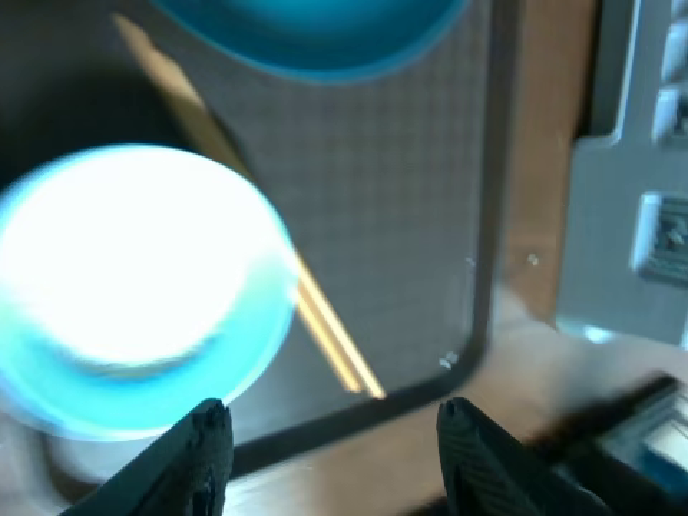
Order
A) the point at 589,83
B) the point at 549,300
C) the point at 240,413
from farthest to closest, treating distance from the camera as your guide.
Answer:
the point at 549,300 → the point at 589,83 → the point at 240,413

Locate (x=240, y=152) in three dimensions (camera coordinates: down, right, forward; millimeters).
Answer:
(-54, -53, 236)

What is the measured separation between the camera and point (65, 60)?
0.617ft

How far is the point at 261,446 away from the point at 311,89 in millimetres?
211

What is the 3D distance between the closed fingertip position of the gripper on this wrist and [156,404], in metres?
0.143

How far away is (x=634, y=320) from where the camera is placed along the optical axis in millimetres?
358

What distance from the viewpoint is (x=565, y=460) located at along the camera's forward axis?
1.458ft

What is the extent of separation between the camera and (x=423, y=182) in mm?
302

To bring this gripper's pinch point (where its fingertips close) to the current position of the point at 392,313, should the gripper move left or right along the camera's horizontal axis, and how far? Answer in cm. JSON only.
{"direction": "right", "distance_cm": 3.6}

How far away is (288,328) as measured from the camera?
0.903 feet

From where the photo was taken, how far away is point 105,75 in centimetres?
19.7

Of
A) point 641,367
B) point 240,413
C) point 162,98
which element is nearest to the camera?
point 162,98

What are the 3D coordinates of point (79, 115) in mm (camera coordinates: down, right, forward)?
(-61, -114, 195)

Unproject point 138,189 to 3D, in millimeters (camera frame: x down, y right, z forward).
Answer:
(-29, -88, 195)

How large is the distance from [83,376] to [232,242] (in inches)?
3.49

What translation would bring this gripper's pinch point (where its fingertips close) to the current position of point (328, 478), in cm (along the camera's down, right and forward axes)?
(12.0, -0.7, 22.8)

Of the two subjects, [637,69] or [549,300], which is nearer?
[637,69]

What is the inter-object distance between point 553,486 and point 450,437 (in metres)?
0.020

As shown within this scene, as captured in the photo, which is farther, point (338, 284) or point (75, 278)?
point (338, 284)

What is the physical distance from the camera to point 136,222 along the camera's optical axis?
0.206 meters

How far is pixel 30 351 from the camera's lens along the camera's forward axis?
18.3 centimetres

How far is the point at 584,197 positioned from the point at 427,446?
0.233 metres

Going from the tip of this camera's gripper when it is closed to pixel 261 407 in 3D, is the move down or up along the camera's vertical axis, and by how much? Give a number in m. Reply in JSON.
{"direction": "down", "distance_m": 0.056}

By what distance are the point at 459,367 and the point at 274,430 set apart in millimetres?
149

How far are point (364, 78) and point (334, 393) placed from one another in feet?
0.640

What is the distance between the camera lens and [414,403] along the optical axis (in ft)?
1.103

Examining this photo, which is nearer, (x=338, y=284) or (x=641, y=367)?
(x=338, y=284)
